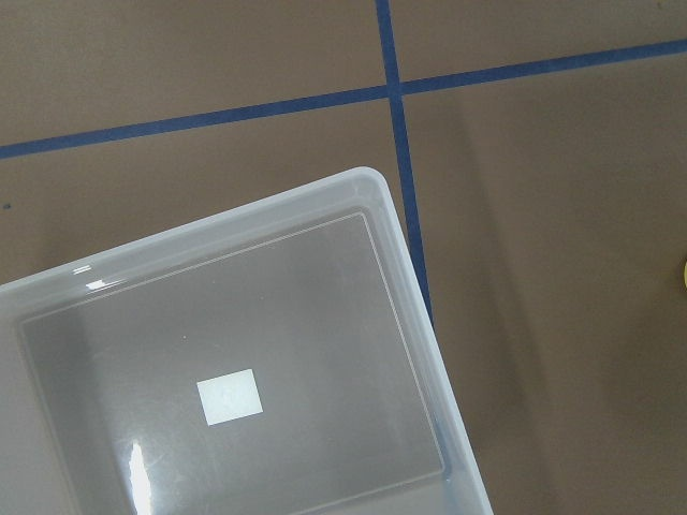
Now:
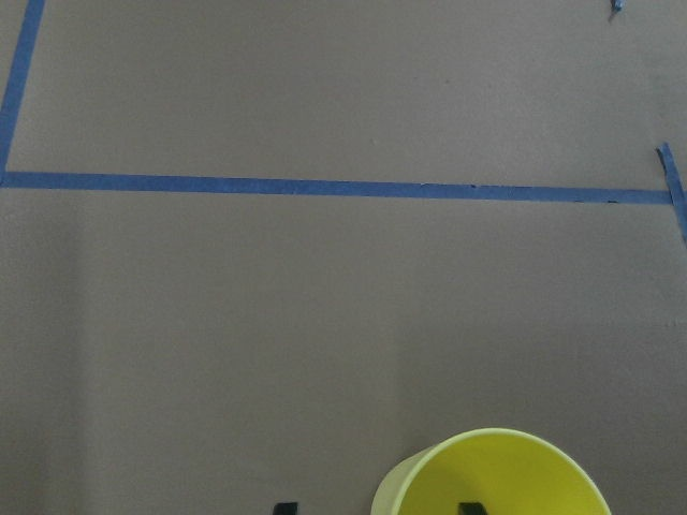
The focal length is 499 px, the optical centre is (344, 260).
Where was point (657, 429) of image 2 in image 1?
out of view
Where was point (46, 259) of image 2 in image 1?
[446, 140]
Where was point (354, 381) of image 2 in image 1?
[663, 194]
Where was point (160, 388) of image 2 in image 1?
[539, 214]
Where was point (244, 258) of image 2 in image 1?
[576, 119]
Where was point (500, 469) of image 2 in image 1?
out of view
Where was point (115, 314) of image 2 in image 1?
[500, 171]
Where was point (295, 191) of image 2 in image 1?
[605, 60]
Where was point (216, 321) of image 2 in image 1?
[565, 166]
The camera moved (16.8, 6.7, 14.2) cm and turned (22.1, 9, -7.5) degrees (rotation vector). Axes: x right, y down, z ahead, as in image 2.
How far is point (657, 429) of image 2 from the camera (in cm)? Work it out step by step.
Match in image 1: out of view, so can't triangulate
Estimated depth ≈ 26.0 cm
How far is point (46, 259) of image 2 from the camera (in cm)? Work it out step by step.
Match in image 1: (446, 140)
Lens distortion: small
With the camera's turn undone = (446, 140) rotated by (-22.1, -9, 7.5) degrees = (366, 344)
Shift in x = 366 − 46 = 320 px
Pixels from centre = 366 − 344 = 22 px
Depth = (focal length × move right − pixels from centre × move ahead) ÷ shift = (499 × 16.8 − 22 × 14.2) ÷ 320 = (8383.2 − 312.4) ÷ 320 = 8070.8 ÷ 320 = 25.2 cm
